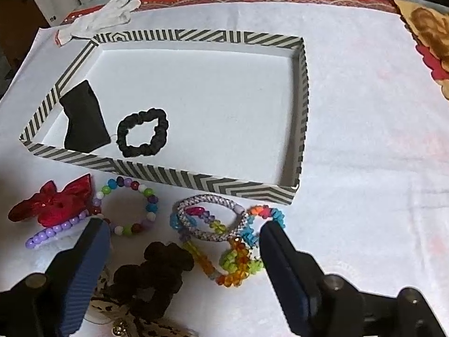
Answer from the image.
For grasp planning: is the width of the black scrunchie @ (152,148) less than 70 millimeters? Return a boolean.
=> true
When the black scrunchie is moved to the red bow, is the motion up or down in the image?
=> down
Using the striped tray @ (281,194) as the anchor, say whether the red bow is right or left of it in the image.
=> left
Pick the red bow as your reference: is the black scrunchie to the left or to the right in the frame?
=> right
